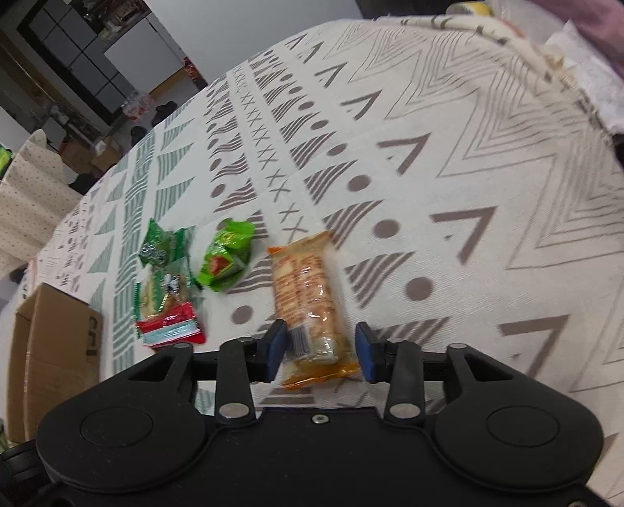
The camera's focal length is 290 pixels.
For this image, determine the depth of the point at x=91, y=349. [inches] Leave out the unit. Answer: 9.6
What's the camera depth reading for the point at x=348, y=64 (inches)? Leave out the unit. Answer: 11.3
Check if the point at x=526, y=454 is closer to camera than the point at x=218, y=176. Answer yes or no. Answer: yes
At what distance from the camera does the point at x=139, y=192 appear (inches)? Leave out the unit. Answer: 14.8
